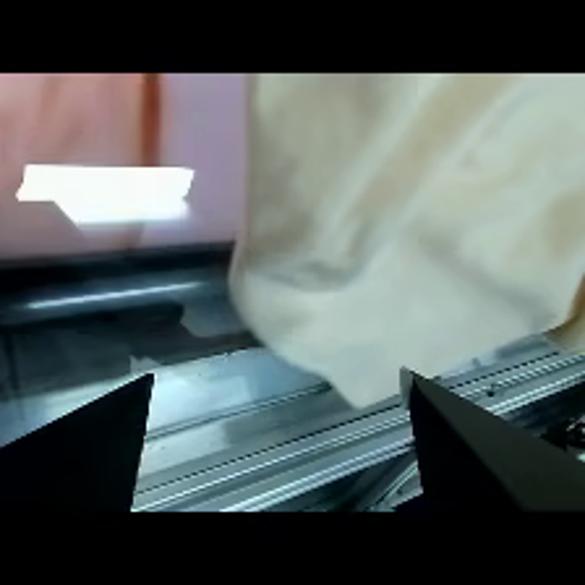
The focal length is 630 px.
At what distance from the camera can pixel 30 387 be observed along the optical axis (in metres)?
0.18

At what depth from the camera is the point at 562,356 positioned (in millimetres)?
427

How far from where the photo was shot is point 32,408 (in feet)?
0.62

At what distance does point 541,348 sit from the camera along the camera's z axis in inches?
15.69

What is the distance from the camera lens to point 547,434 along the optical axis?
60.1 cm

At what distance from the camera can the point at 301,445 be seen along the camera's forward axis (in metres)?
0.30
